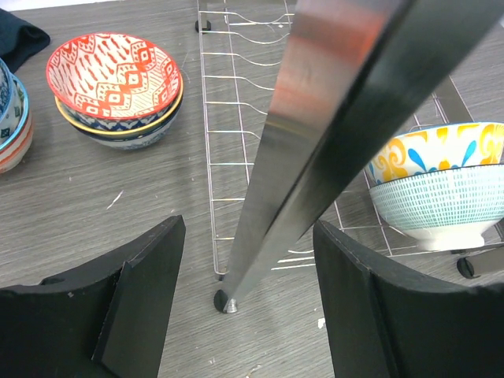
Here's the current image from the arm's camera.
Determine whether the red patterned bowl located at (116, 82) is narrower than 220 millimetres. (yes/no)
yes
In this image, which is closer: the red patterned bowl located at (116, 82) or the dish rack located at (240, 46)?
the red patterned bowl
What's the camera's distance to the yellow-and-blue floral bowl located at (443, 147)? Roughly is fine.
229 millimetres
